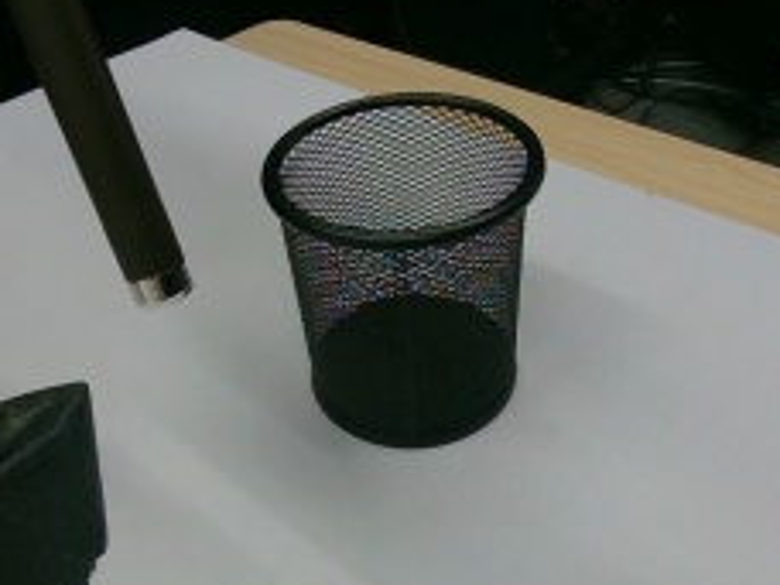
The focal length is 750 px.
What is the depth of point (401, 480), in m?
0.269
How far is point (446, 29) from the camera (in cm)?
152.5
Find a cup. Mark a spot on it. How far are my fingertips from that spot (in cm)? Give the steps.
Where the fingertips would meet: pixel (454, 405), depth ≈ 11.2 cm
Cup: pixel (405, 271), depth ≈ 21.9 cm
Ahead = object depth − fingertip depth = 21.9 − 11.2 = 10.7 cm
Right of the fingertips ≈ -0.6 cm
Down from the fingertips ≈ -3.3 cm
Total distance = √(ahead² + right² + down²) = √(10.7² + (-0.6)² + (-3.3)²) = 11.2 cm
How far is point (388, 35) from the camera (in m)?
1.535
